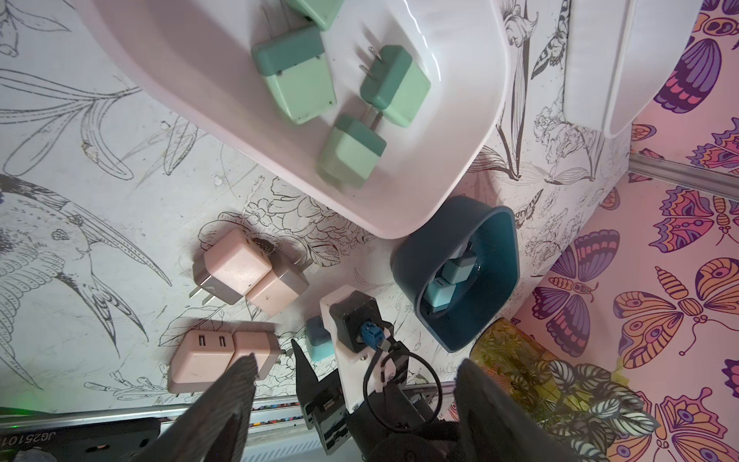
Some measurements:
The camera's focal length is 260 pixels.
Report the distance the plug at pixel x=234, y=263 lies ahead of the fingertips along the gripper's heading. Report lengths in cm. A rough figure will do. Don't use digits.
Ten centimetres.
How far must I translate sideways so my jaws align with the plug at pixel x=234, y=263, in cm? A rough figure will do. Don't use digits.
Nine centimetres left.
